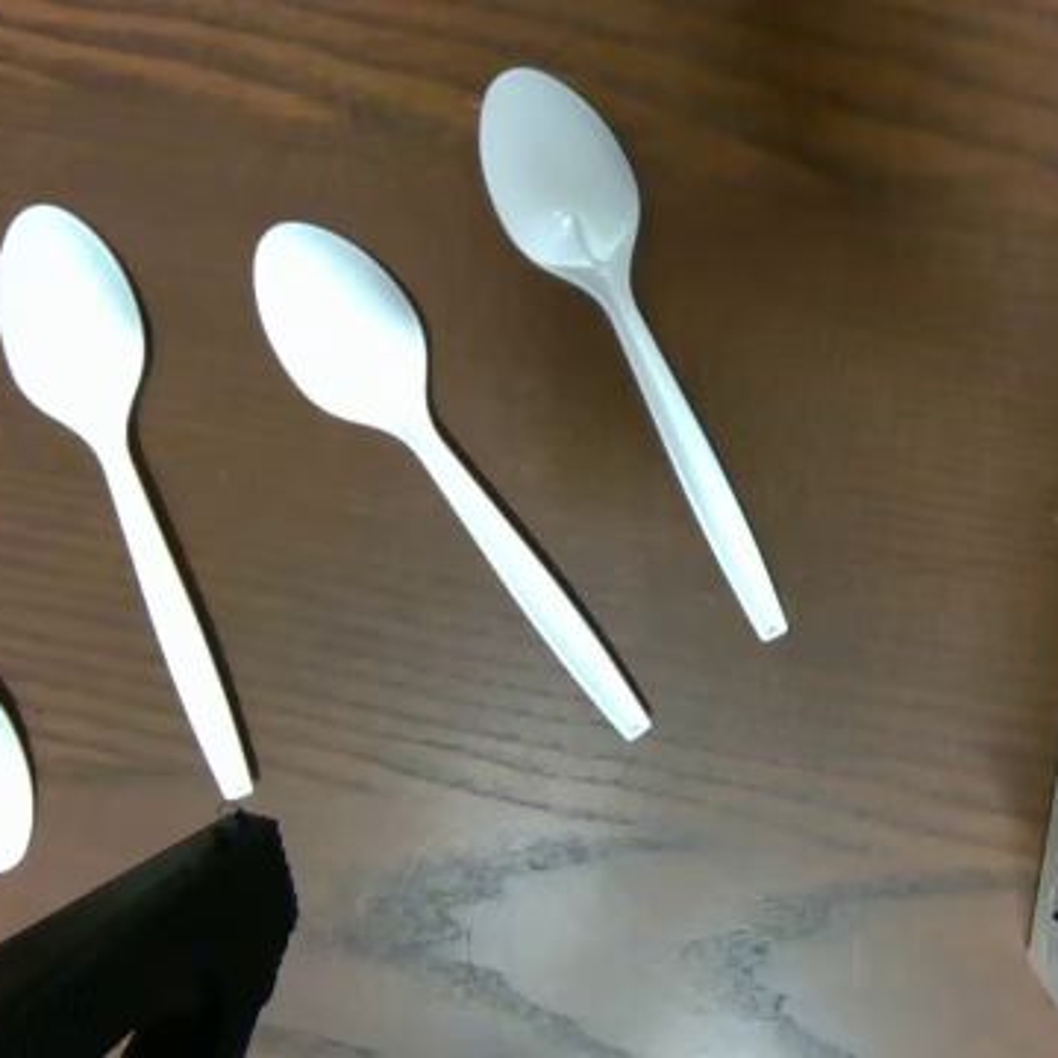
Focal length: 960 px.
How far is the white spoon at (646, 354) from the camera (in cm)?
25.9
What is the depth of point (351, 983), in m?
0.262
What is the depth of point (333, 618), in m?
0.259
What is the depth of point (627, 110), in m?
0.257
